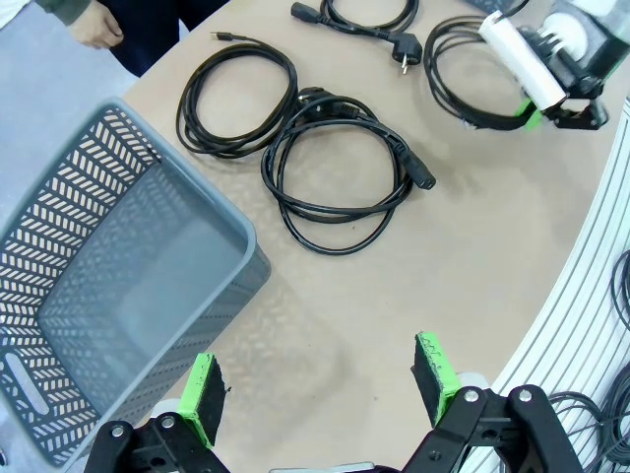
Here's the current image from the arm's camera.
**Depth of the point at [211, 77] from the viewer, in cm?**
Roughly 42.0 cm from the viewpoint.

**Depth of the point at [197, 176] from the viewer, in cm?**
Roughly 25.7 cm from the viewpoint.

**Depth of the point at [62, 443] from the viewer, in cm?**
Roughly 24.8 cm from the viewpoint.

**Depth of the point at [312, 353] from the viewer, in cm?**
Roughly 34.4 cm from the viewpoint.

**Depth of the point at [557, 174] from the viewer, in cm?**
Roughly 36.6 cm from the viewpoint.

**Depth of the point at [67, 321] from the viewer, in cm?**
Roughly 36.1 cm from the viewpoint.

